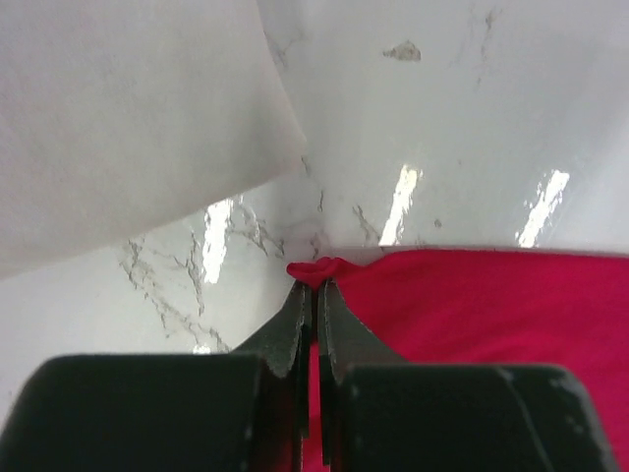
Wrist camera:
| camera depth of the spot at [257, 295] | 6.3 inches |
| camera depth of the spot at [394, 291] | 6.2 inches |
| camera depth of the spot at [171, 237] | 5.7 inches |
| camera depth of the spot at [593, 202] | 5.8 inches |
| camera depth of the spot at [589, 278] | 6.3 inches |
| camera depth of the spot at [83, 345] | 6.6 inches |
